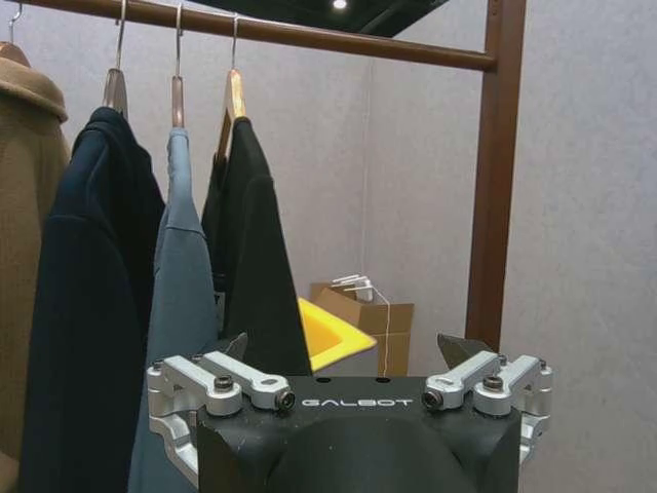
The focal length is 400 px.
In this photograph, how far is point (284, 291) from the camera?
24.6 cm

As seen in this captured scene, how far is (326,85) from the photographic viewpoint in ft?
4.21

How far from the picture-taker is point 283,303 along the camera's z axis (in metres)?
0.24

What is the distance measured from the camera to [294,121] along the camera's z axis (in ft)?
4.22

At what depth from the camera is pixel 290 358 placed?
24.3 centimetres

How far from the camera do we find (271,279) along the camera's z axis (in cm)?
24.5
